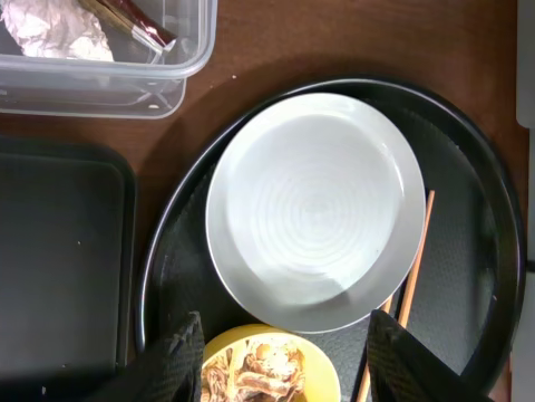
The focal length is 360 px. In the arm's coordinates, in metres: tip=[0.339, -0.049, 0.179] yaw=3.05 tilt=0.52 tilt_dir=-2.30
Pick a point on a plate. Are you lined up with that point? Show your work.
Plate: pixel (315, 207)
Where the gripper would land: (209, 237)
Offset right in the picture: about 0.089 m
Offset up in the picture: about 0.020 m
Picture right, in the arm's axes = (cos(yaw), sin(yaw)) = (cos(3.05), sin(3.05)) = (-0.996, 0.091)
Picture up, in the arm's axes = (-sin(yaw), cos(yaw)) = (-0.091, -0.996)
Move = offset right * picture right + offset up * picture up = 0.089 * (-0.996, 0.091) + 0.020 * (-0.091, -0.996) = (-0.090, -0.012) m
Goal = tip + move = (0.339, -0.049) + (-0.090, -0.012) = (0.249, -0.061) m
Distance to move = sqrt((-0.090)^2 + (-0.012)^2) = 0.091 m
Lined up (within 0.02 m)? 0.091 >= 0.02, so no
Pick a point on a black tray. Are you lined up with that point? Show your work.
Black tray: pixel (469, 288)
Where the gripper would land: (209, 237)
Offset right in the picture: about 0.261 m
Offset up in the picture: about -0.065 m
Picture right, in the arm's axes = (cos(yaw), sin(yaw)) = (cos(3.05), sin(3.05)) = (-0.996, 0.091)
Picture up, in the arm's axes = (-sin(yaw), cos(yaw)) = (-0.091, -0.996)
Move = offset right * picture right + offset up * picture up = 0.261 * (-0.996, 0.091) + (-0.065) * (-0.091, -0.996) = (-0.254, 0.088) m
Goal = tip + move = (0.339, -0.049) + (-0.254, 0.088) = (0.085, 0.039) m
Distance to move = sqrt((-0.254)^2 + 0.088^2) = 0.269 m
Lined up (within 0.02 m)? 0.269 >= 0.02, so no
